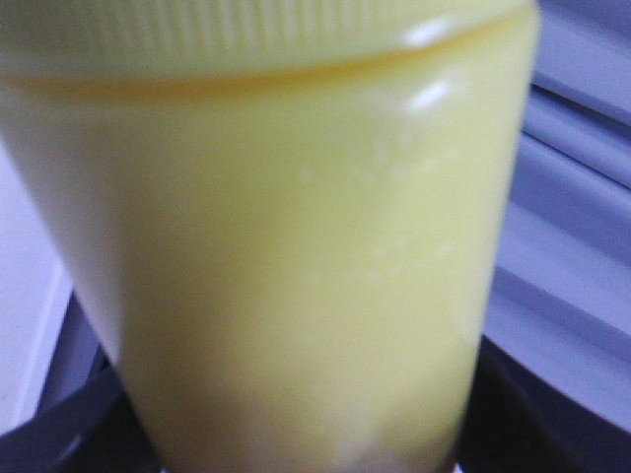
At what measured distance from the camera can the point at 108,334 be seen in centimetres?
7.0

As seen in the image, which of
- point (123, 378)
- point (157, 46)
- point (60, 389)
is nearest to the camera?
point (157, 46)

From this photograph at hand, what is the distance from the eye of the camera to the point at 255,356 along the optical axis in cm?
6.0

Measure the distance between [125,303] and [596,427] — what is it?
0.065m

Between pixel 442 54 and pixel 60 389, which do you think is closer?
pixel 442 54

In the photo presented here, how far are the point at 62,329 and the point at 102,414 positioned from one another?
375 mm

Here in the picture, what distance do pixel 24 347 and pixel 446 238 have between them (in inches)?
15.09

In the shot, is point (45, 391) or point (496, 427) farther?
point (45, 391)

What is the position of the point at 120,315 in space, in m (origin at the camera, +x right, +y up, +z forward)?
(-0.025, -0.012, 0.065)

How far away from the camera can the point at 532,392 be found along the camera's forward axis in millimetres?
73

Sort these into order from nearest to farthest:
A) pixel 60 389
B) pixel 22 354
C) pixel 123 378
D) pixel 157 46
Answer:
pixel 157 46, pixel 123 378, pixel 22 354, pixel 60 389

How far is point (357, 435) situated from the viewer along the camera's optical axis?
0.066 meters

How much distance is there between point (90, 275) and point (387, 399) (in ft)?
0.141

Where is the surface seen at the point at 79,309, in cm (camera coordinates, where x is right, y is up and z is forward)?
(-18.5, -6.7, 38.9)

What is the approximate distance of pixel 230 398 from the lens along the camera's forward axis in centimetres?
6.4

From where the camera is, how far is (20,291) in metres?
0.326

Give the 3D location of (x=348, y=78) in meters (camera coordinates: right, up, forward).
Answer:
(0.004, 0.016, 0.054)

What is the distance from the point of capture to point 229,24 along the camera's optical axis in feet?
0.166

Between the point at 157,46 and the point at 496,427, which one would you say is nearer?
the point at 157,46

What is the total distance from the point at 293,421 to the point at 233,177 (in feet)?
0.110

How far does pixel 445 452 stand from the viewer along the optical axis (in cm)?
6.8

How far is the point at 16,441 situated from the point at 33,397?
404 mm

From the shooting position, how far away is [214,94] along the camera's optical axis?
5.1cm
